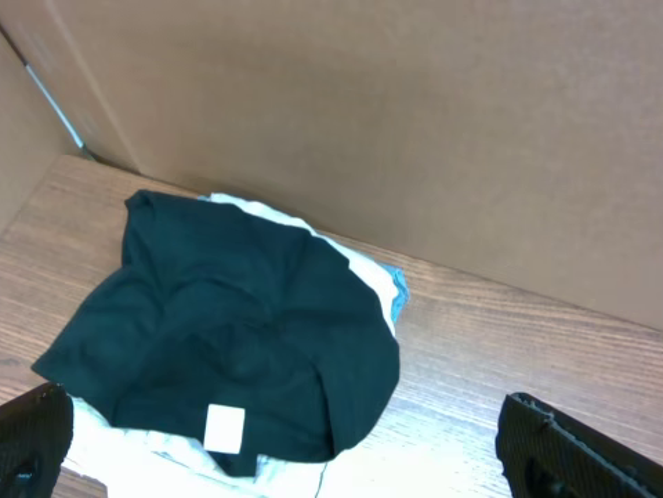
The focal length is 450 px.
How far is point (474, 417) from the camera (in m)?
0.455
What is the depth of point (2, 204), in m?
0.520
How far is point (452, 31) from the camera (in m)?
0.264
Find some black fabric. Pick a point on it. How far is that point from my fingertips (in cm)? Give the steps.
Where the fingertips would meet: pixel (282, 409), depth ~ 9.5 cm
Black fabric: pixel (232, 320), depth ~ 37.9 cm
Forward = object depth - fingertip depth = 37.9 - 9.5 = 28.4 cm
Right of the fingertips ~ -4.5 cm
Down from the fingertips ~ 2.5 cm
Total distance = sqrt(forward**2 + right**2 + down**2) = sqrt(28.4**2 + (-4.5)**2 + 2.5**2) = 28.9 cm
